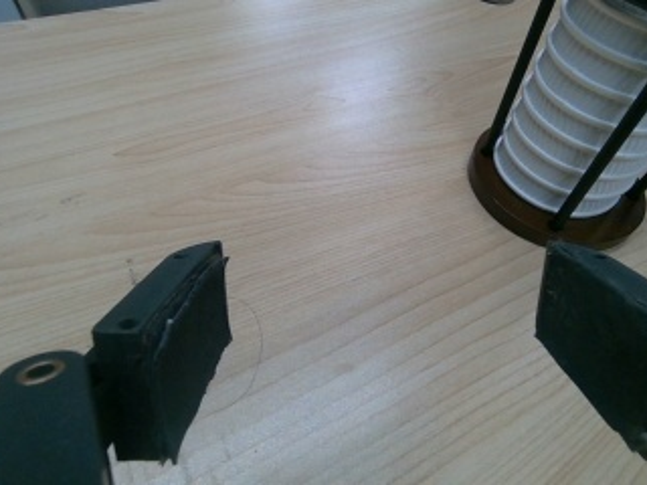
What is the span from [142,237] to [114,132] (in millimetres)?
90

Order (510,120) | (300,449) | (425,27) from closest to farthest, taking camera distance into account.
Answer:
(300,449), (510,120), (425,27)

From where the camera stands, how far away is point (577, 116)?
203 millimetres

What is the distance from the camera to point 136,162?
0.872 feet

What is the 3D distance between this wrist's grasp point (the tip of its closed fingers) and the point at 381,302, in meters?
0.110

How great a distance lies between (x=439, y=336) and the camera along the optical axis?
0.210m

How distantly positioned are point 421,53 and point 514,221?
188 mm

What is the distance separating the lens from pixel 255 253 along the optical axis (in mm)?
232

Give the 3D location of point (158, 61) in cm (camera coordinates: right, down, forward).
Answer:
(-12.3, -13.5, 33.0)

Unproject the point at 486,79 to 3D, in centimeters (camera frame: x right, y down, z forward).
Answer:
(13.0, -13.0, 34.5)

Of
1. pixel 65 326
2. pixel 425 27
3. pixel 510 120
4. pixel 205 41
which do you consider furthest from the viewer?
pixel 425 27

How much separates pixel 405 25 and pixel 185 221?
27.8 centimetres

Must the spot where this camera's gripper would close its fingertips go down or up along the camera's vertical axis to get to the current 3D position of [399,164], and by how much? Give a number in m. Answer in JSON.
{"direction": "up", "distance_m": 0.057}

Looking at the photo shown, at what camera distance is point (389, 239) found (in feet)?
0.797

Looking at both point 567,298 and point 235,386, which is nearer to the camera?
point 567,298

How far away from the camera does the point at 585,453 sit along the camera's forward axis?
0.593 feet

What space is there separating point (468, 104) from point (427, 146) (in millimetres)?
64

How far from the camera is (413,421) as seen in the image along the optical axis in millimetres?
186

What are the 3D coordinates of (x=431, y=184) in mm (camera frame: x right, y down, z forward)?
(67, -36, 270)

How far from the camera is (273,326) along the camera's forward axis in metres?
0.208

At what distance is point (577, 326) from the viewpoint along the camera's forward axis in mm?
84

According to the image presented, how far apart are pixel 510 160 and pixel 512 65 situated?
0.157 m

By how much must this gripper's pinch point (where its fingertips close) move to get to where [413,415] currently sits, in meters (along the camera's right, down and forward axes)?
(0.025, 0.067, 0.074)

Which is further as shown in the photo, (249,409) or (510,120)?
(510,120)

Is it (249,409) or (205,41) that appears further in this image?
(205,41)

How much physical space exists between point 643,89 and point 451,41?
236mm

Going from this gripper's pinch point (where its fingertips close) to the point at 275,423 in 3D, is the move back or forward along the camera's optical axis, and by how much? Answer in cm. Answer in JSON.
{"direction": "forward", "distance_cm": 7.0}
